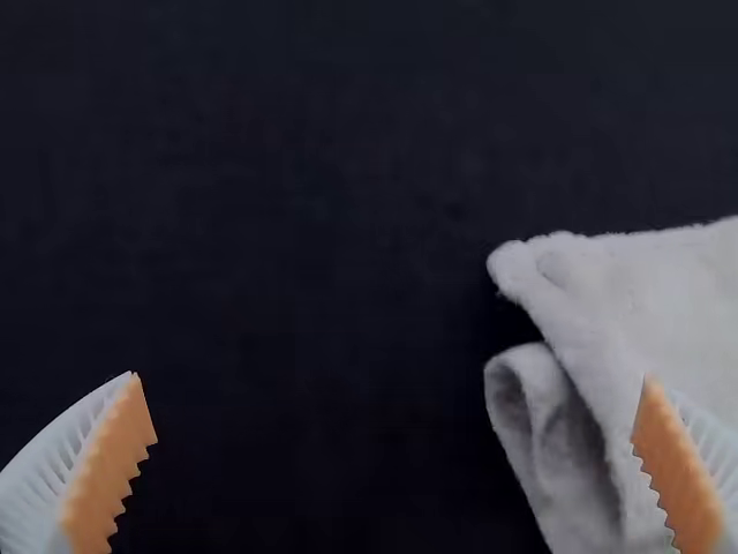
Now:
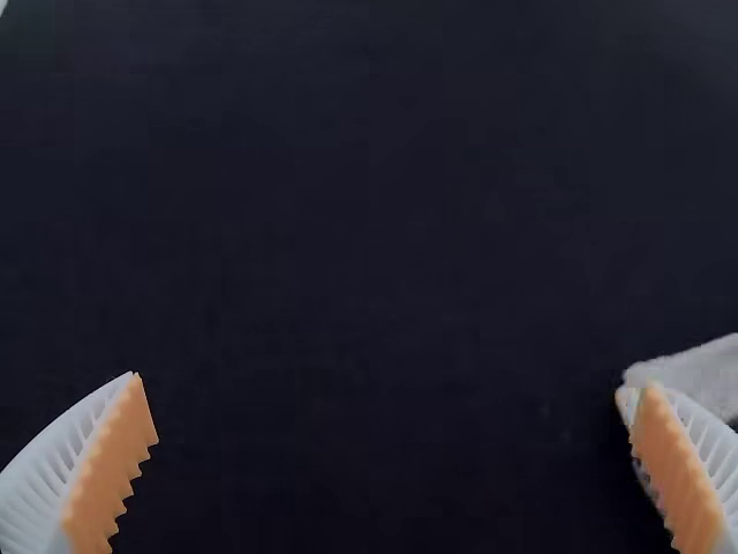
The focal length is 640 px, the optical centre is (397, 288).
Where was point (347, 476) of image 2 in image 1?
[318, 346]
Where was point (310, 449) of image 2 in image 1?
[268, 308]
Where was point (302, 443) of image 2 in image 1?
[258, 300]
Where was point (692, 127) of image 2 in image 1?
out of view
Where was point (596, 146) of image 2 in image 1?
out of view
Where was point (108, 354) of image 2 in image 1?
[20, 196]
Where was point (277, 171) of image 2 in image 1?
out of view
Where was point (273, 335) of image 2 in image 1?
[226, 153]
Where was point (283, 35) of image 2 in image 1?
out of view
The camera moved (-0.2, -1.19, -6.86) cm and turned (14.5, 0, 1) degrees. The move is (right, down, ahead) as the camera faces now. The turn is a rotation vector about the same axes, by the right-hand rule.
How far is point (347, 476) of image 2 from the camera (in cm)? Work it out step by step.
Same point in image 1: (318, 346)
Lens distortion: too large to triangulate
Depth by eye ≈ 23.2 cm
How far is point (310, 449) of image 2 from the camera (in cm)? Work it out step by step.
Same point in image 1: (268, 308)
Lens distortion: small
Without the rotation = (268, 308) rotated by (-14.5, 0, -1) degrees = (264, 477)
Shift in x = 264 - 310 = -46 px
Pixels from centre = 264 - 397 = -133 px
Depth = (focal length · move right - pixels from centre · move ahead) / shift = (640 · (-0.2) - (-133) · (-6.86)) / (-46) = (-128 - 912.38) / (-46) = -1040.38 / (-46) = 22.6 cm
